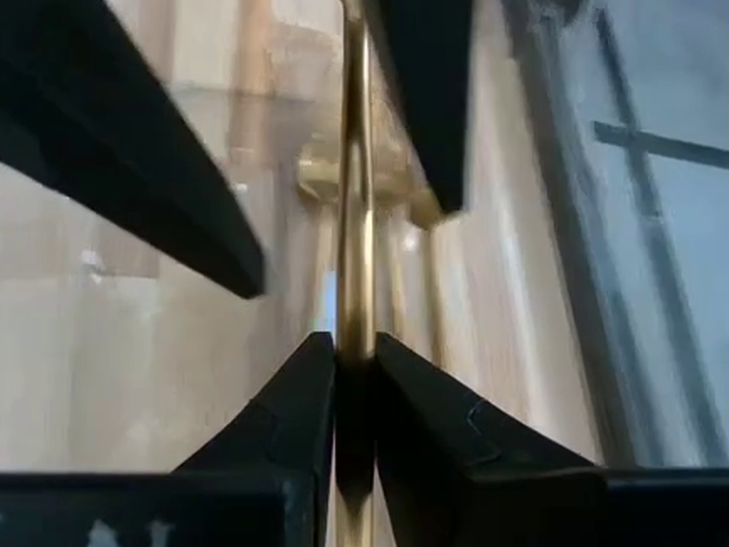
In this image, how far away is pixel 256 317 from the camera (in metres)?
0.210

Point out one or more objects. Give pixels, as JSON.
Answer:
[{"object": "gold utensil", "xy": [352, 221]}]

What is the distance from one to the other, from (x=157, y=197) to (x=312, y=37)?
22.8 cm

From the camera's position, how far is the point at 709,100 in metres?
1.915

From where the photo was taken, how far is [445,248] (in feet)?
0.833

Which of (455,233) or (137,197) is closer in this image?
(137,197)

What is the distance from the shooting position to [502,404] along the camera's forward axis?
23.5 centimetres

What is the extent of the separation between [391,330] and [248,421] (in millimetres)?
161

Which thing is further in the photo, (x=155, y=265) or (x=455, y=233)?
(x=455, y=233)

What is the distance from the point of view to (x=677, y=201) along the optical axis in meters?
1.681

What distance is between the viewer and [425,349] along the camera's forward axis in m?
0.231

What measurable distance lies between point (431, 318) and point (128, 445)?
12.9 centimetres

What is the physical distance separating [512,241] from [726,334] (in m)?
1.564

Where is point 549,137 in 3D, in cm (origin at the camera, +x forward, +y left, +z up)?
(30.4, -9.9, 7.4)

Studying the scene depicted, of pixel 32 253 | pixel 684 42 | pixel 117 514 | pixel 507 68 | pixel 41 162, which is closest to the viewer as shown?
pixel 117 514

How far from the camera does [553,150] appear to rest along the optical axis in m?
0.300

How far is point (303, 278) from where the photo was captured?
223 millimetres

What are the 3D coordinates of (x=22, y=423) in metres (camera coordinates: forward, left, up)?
(0.167, 0.111, -0.049)
